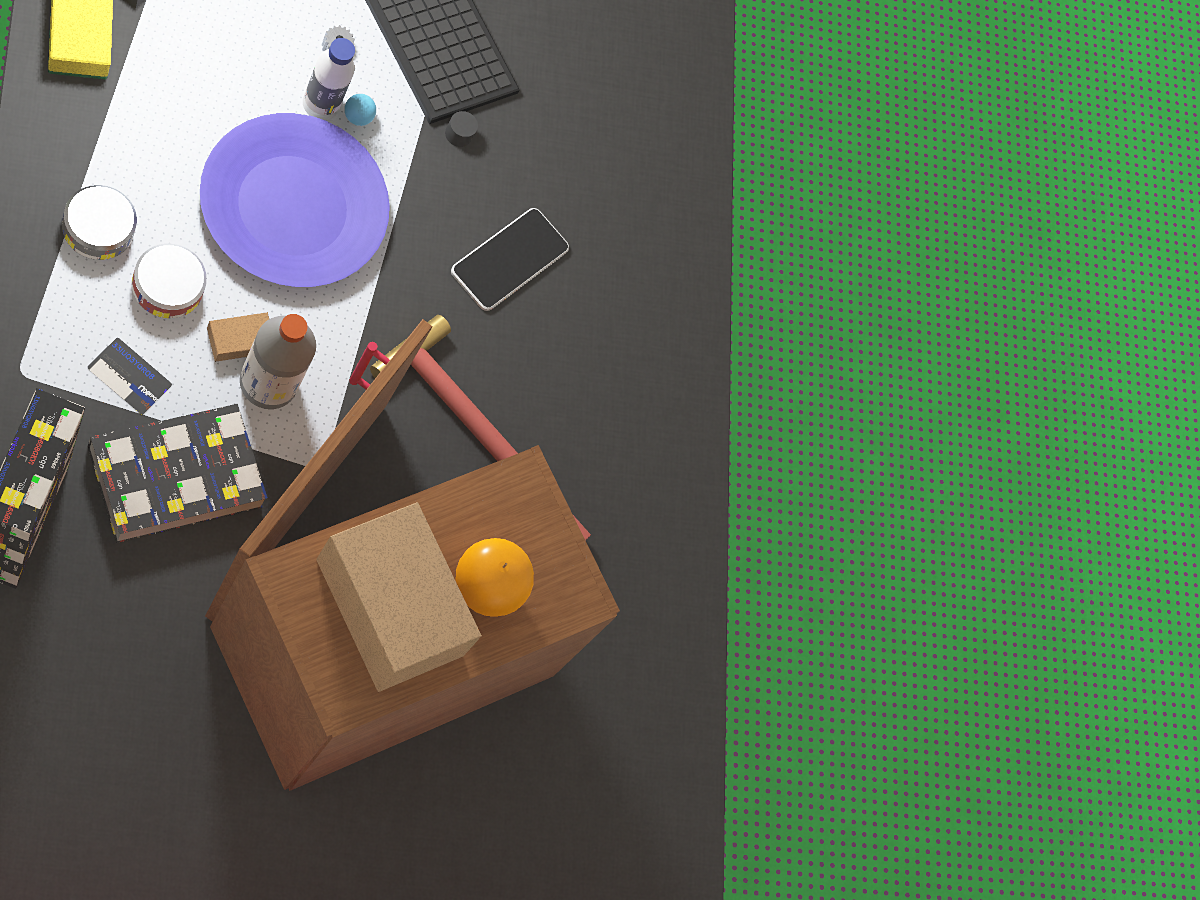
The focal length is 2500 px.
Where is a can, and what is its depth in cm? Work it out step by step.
Pixel: (99, 222)
Edge pixels: (90, 258), (108, 186)
Size in pixels = √((108 - 90)² + (258 - 186)²) = 74 px
Actual size ≈ 9.0 cm
Depth = focal length × actual size / size in pixels = 2500 × 9.0 / 74 = 304.1 cm
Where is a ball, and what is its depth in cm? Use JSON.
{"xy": [360, 109], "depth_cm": 308.7}
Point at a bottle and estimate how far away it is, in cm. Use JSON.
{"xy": [330, 80], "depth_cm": 301.6}
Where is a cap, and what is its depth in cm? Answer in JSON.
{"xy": [461, 129], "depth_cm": 312.8}
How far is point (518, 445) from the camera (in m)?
3.036
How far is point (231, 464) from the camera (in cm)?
288.7
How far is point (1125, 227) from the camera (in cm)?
423.0
